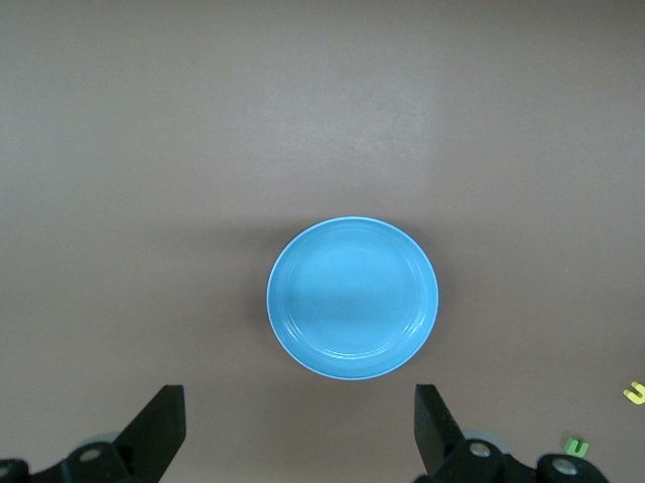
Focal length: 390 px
Question: Tell me how wide the blue plate is. Roughly is fine.
Answer: 197 millimetres.

Question: depth from camera for the blue plate
Roughly is fine.
Answer: 469 millimetres.

